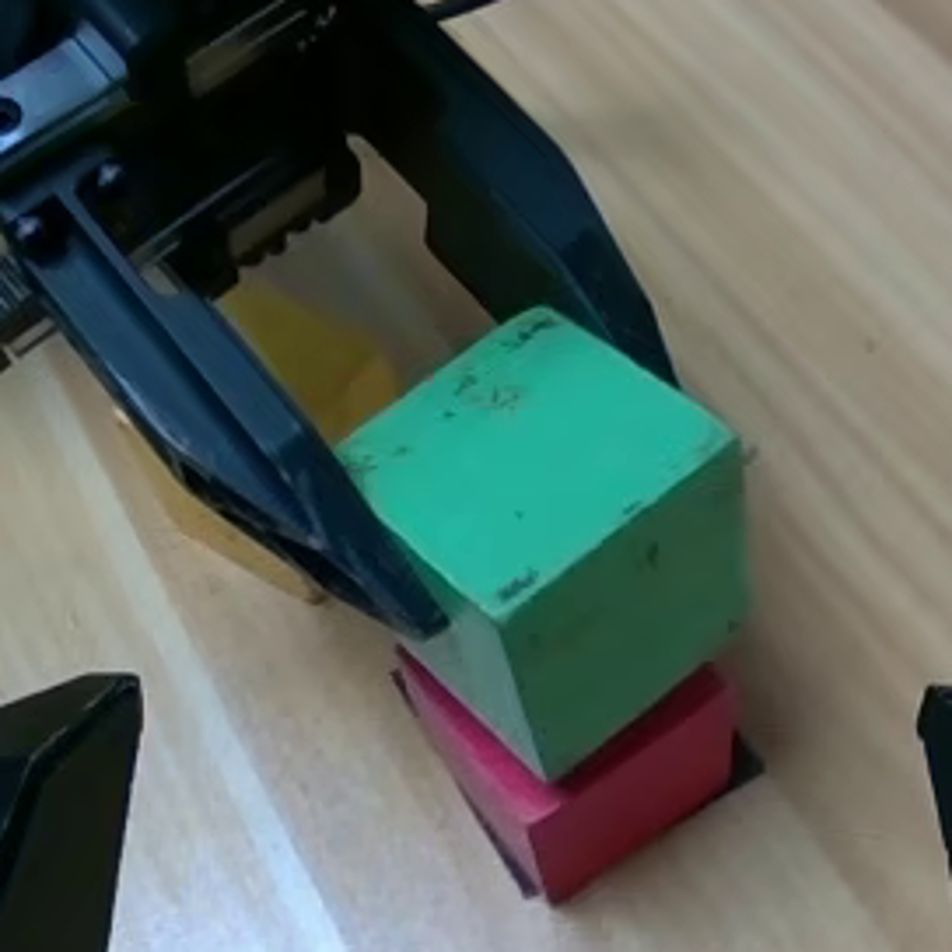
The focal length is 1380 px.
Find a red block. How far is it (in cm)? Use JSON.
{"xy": [568, 827], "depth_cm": 22.1}
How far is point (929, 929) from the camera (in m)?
0.226
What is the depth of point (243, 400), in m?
0.182
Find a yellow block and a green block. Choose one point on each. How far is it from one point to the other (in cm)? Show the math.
Yellow block: pixel (320, 362), depth ≈ 25.4 cm
Green block: pixel (561, 495), depth ≈ 17.9 cm
Offset in the image plane ≈ 5.0 cm
Depth offset = 25.4 - 17.9 = 7.5 cm
Straight-line distance = √(offset in the image plane² + depth offset²) = √(5.0² + 7.5²) = 9.0 cm
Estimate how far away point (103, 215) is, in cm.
20.0
